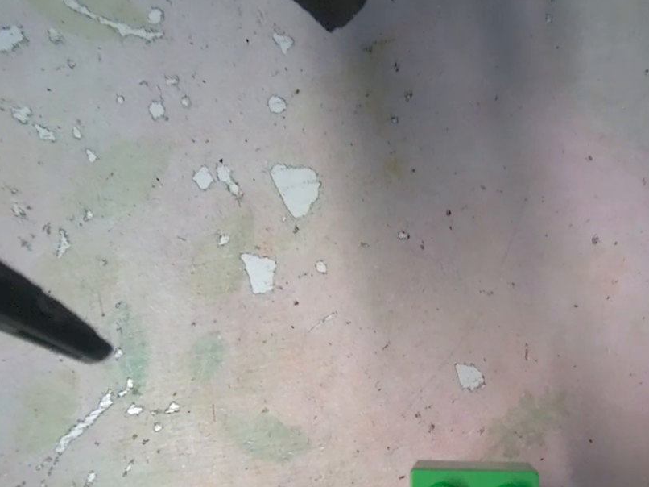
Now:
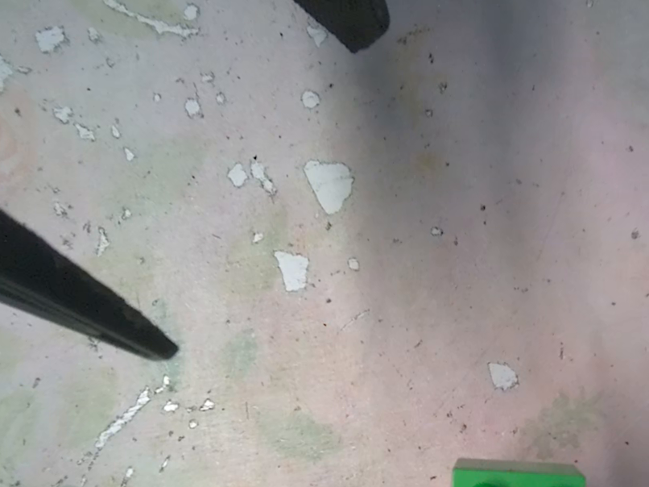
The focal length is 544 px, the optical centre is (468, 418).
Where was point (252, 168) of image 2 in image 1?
[218, 171]
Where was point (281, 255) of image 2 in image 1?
[248, 257]
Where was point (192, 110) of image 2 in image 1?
[156, 112]
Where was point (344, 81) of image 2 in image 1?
[310, 87]
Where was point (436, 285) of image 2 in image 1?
[404, 287]
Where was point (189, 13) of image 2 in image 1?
[153, 16]
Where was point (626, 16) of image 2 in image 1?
[583, 32]
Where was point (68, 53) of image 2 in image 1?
[27, 53]
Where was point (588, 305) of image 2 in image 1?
[551, 308]
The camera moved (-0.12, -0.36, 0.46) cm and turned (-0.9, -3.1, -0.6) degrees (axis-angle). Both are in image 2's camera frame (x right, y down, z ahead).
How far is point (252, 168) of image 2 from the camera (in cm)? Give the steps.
Match in image 1: (218, 171)
Lens distortion: small, but non-square pixels can throw off triangulation
Depth by eye ≈ 22.4 cm
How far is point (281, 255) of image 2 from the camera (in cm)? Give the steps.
Match in image 1: (248, 257)
Lens distortion: small, but non-square pixels can throw off triangulation
Depth by eye ≈ 22.5 cm
